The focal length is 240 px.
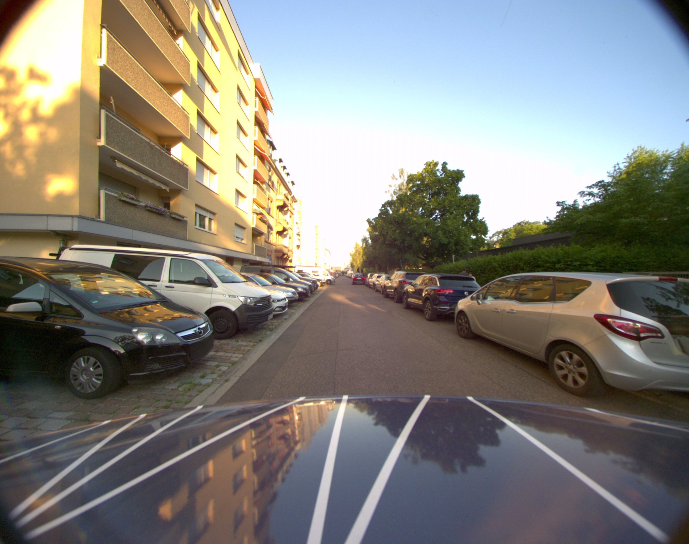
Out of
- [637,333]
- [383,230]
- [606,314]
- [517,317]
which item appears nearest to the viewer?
[637,333]

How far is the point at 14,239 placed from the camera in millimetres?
7853

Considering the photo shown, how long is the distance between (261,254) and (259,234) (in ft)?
8.19

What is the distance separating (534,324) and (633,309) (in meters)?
1.01

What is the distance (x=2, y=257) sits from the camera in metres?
7.86

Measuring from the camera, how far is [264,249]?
2543cm

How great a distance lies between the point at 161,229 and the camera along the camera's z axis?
10988 mm

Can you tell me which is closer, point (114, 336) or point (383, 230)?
point (114, 336)

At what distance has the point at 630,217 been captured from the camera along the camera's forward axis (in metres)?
9.20

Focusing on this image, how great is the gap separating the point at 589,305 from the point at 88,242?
42.8 ft

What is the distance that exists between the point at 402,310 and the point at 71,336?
9.73 metres

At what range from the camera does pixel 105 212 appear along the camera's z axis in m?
8.38

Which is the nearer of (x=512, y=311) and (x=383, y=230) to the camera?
(x=512, y=311)

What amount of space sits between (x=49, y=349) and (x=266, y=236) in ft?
84.9

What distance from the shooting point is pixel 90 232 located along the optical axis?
7.59m

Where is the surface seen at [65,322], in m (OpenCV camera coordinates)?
(-3.35, 0.57, 2.89)

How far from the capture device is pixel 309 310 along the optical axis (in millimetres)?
10950

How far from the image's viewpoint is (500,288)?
15.6 ft

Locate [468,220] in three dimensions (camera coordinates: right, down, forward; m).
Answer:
(11.53, -5.09, 22.76)

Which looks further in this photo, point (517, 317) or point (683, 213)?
point (683, 213)

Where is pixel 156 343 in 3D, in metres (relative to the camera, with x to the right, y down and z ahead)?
(-2.54, 0.93, 3.25)

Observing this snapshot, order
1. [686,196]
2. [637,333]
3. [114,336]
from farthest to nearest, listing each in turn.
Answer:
[686,196]
[114,336]
[637,333]

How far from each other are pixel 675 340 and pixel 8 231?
562 inches
